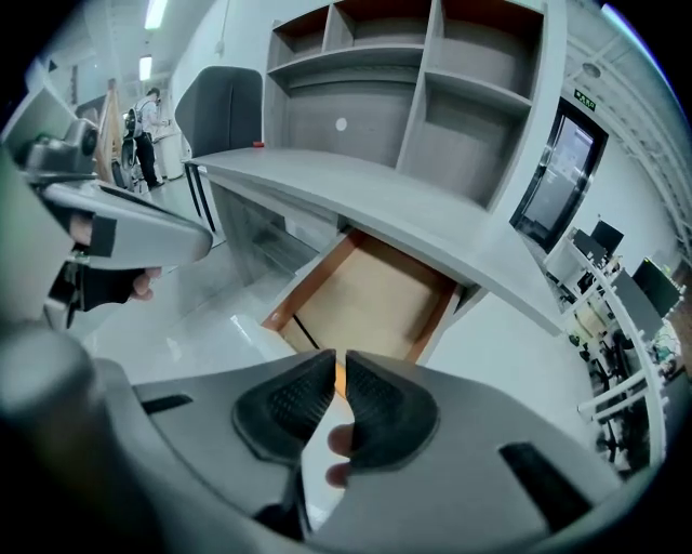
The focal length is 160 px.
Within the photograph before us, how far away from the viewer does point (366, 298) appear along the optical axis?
259 mm

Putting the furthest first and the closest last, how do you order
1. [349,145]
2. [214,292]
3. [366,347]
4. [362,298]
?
1. [214,292]
2. [349,145]
3. [362,298]
4. [366,347]

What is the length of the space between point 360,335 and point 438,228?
7.04 inches

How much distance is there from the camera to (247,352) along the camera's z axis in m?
0.67

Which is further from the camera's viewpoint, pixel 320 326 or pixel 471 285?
pixel 320 326

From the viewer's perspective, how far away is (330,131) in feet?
1.73

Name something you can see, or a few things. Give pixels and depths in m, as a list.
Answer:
- drawer (313, 280): 0.243 m

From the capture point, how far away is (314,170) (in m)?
0.27

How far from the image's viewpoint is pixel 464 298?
0.19 meters

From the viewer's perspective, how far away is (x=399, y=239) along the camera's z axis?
14.3cm

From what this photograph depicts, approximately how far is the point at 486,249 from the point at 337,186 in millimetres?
197

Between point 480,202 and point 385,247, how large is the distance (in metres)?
0.36

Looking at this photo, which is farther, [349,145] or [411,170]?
[349,145]

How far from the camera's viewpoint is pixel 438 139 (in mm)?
357

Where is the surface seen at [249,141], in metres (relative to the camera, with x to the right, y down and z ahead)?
(-0.492, -0.671, 0.632)

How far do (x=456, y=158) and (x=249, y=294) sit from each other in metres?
1.13

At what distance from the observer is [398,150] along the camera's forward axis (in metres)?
0.44

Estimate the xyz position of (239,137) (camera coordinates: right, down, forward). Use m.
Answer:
(-0.514, -0.652, 0.576)
